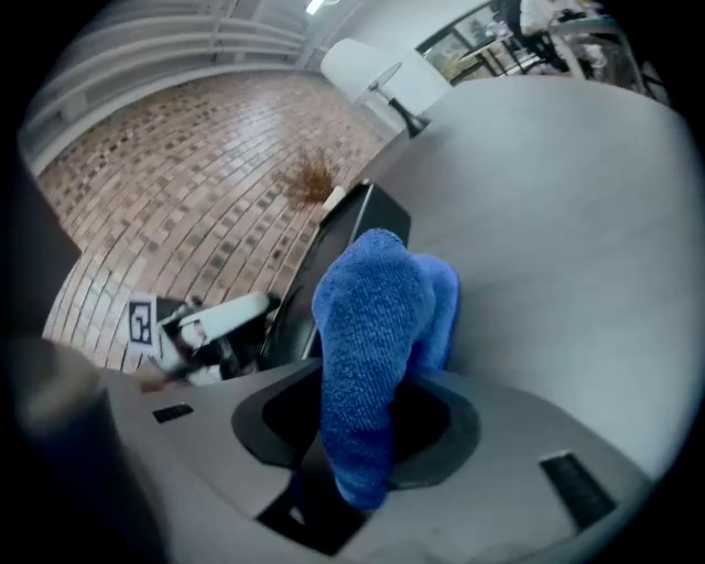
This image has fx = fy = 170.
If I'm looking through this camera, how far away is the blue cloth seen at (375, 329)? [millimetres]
Estimated at 79 millimetres.
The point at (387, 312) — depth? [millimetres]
Looks like 81 millimetres.
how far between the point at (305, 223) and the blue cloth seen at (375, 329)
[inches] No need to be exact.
roughly 32 inches
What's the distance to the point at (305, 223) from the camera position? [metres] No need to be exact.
Roughly 0.79 metres from the viewpoint.
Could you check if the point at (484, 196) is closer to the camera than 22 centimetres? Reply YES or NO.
YES
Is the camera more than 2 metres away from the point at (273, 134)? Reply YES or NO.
NO
